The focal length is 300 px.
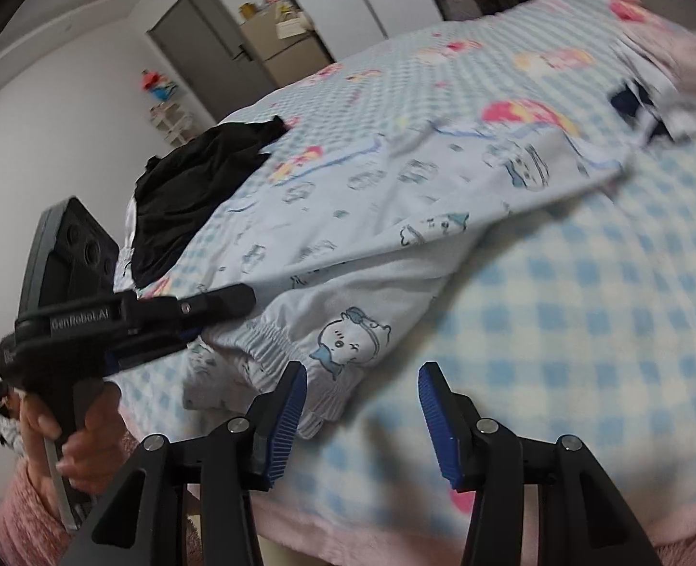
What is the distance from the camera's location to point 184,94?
2199 mm

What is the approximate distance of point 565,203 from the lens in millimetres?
153

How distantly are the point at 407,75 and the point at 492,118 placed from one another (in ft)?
1.26

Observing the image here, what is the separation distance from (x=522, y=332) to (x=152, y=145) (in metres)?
2.96

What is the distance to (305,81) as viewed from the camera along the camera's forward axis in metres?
1.04

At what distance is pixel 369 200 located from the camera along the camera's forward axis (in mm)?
278

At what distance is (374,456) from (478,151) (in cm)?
26.8

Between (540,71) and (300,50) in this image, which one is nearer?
(540,71)

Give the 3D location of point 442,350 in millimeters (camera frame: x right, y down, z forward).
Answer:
(49, 35, 147)

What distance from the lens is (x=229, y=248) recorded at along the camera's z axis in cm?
37.4

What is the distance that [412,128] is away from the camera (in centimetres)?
34.0

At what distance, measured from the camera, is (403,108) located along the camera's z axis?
1.295 feet

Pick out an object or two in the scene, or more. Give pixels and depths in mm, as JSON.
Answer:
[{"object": "blue checked blanket", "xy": [602, 288], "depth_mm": 112}, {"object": "black garment", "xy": [192, 186], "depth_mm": 504}, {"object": "sleeve cuff", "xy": [284, 345], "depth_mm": 147}]

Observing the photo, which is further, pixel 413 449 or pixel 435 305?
pixel 435 305

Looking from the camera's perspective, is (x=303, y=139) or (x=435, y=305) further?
(x=303, y=139)

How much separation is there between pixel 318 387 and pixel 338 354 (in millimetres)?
20

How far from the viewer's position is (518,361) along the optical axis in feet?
0.39

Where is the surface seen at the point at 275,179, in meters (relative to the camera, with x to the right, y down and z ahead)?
(-0.120, -0.170, 0.457)
